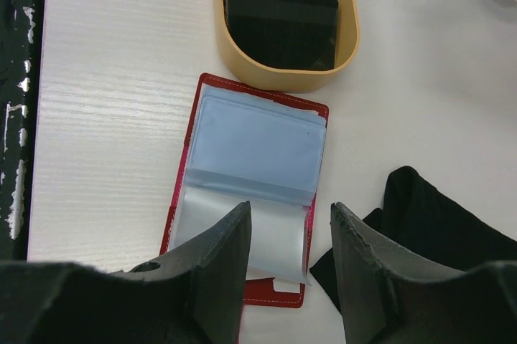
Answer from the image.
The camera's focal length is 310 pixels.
Horizontal direction for moving the black cloth at pixel (423, 220) to the red wallet at pixel (262, 295)? (left/right)
Return JSON. -> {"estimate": "left"}
The red wallet at pixel (262, 295) is the goal: which vertical direction on screen gets the black cloth at pixel (423, 220) there? Return JSON. -> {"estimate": "down"}
Would the gripper's fingertips pass the black cloth at pixel (423, 220) on a forward move of 10 cm? Return JSON. -> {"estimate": true}
